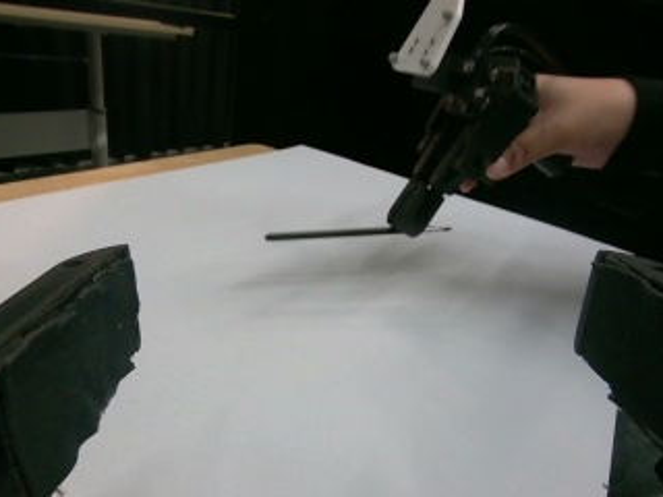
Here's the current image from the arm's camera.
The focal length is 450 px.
**Question:** What's the depth of point <322, 131> in this frame?
A. 5.197 m B. 0.777 m C. 1.464 m D. 2.759 m
**Answer:** C

**Question:** What's the camera depth reading for point <160, 431>?
A. 0.314 m B. 0.215 m
**Answer:** B

**Question:** Is it point <44, 450> or point <278, 154> that's farther from the camera?
A. point <278, 154> B. point <44, 450>
**Answer:** A

**Question:** point <191, 216> or point <318, 435> nearer to camera
A. point <318, 435> B. point <191, 216>
**Answer:** A

**Question:** What distance separates point <322, 131> from point <318, 435>?
A. 1.324 m B. 0.707 m C. 2.480 m D. 4.646 m
**Answer:** A

**Question:** How far does point <407, 419> lie from the point of view of this shot?
A. 0.168 m B. 0.375 m C. 0.251 m D. 0.560 m
**Answer:** C

